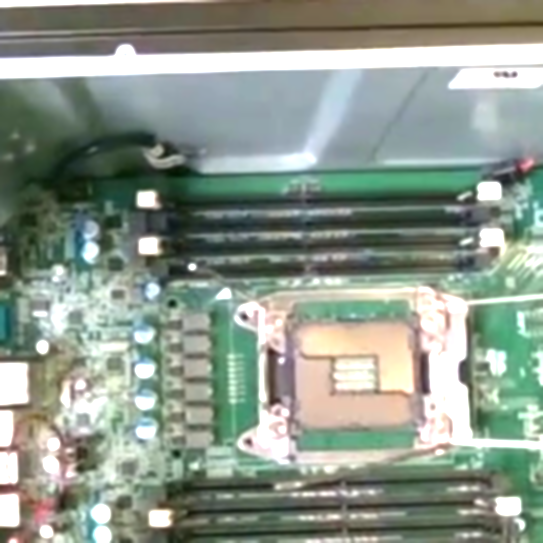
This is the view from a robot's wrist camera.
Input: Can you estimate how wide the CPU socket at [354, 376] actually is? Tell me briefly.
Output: To fit around the CPU socket at [354, 376], the fingers should spread 87 mm.
